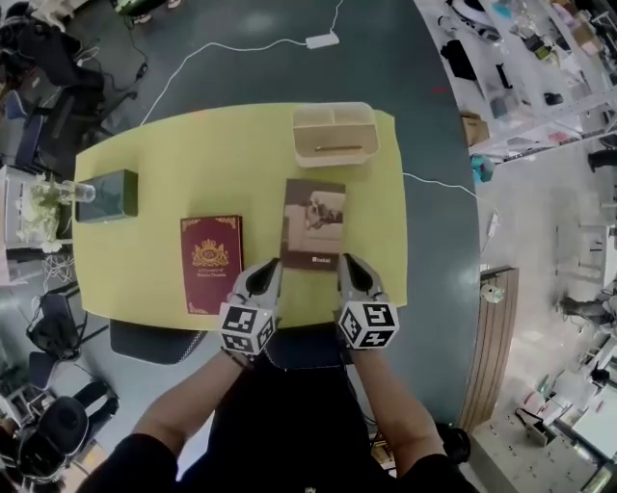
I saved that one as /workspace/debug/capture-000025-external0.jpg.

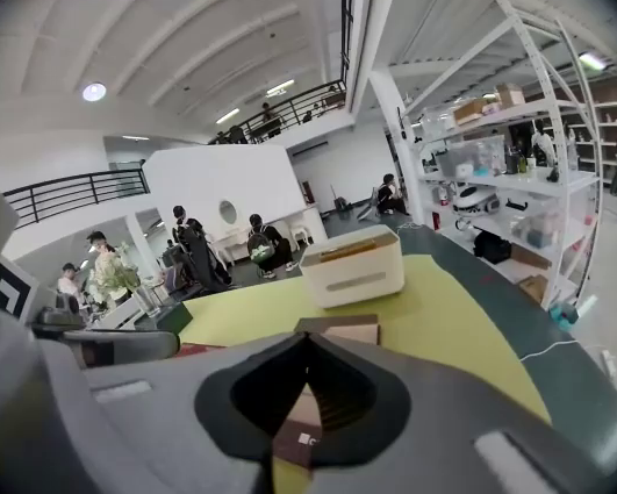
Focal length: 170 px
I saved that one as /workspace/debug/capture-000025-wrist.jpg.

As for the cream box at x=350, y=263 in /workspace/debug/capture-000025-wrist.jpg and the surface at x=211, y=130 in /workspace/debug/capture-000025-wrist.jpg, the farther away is the surface at x=211, y=130 in /workspace/debug/capture-000025-wrist.jpg.
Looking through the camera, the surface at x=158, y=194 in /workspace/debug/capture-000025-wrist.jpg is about 12.1 feet away.
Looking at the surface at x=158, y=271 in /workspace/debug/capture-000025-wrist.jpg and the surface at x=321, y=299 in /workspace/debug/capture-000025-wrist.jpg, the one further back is the surface at x=158, y=271 in /workspace/debug/capture-000025-wrist.jpg.
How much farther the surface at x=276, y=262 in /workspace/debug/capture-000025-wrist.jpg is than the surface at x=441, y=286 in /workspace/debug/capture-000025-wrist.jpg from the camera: 7.1 feet.
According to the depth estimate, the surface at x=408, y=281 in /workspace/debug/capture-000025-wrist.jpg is 1.3 feet from the camera.
